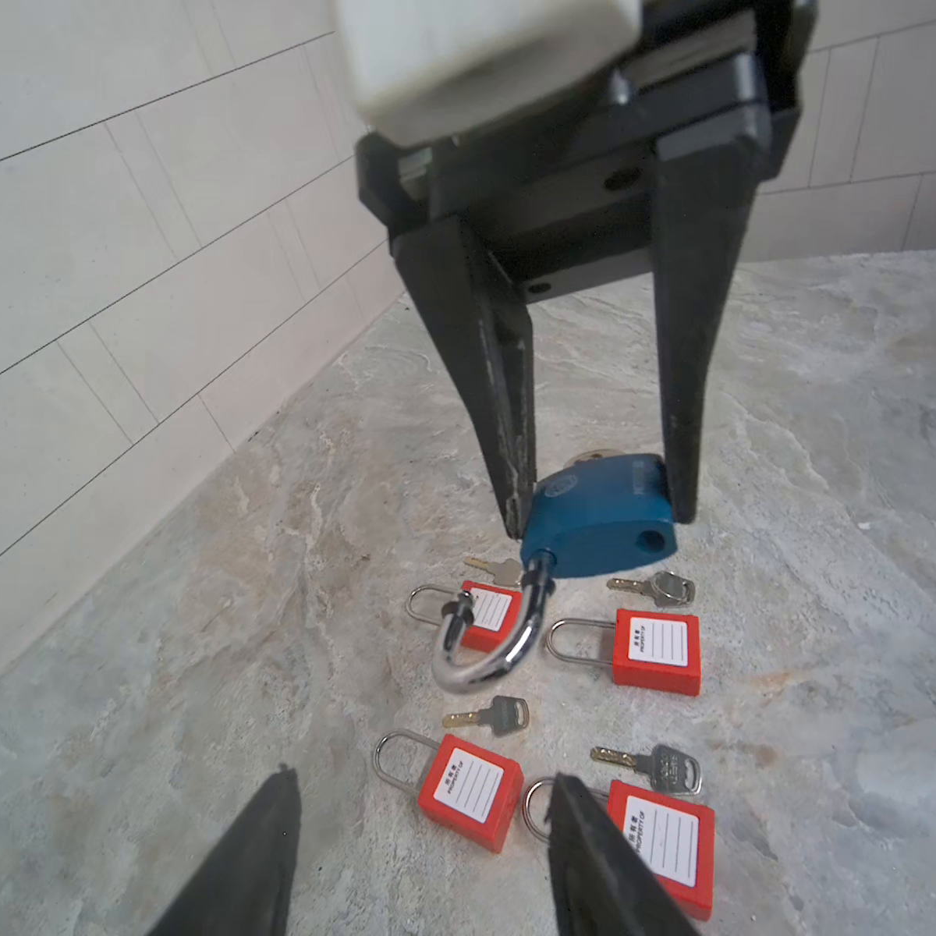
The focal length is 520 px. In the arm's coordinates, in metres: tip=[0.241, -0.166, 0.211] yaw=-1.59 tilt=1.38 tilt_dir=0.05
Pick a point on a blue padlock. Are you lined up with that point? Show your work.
Blue padlock: pixel (603, 543)
Where the gripper would land if lowered straight down: below the picture
Offset right in the picture ≈ 0.048 m
Offset up in the picture ≈ 0.052 m
Picture right, in the arm's axes = (cos(yaw), sin(yaw)) = (cos(-1.59), sin(-1.59)) = (-0.019, -1.000)
Picture up, in the arm's axes = (-sin(yaw), cos(yaw)) = (1.000, -0.019)
Move = offset right × picture right + offset up × picture up = 0.048 × (-0.019, -1.000) + 0.052 × (1.000, -0.019) = (0.051, -0.049) m
Target = tip + move = (0.241, -0.166) + (0.051, -0.049) = (0.292, -0.215) m
Distance to move = √(0.051² + (-0.049)²) = 0.071 m
Lined up (within 0.02 m)? 0.071 ≥ 0.02, so no
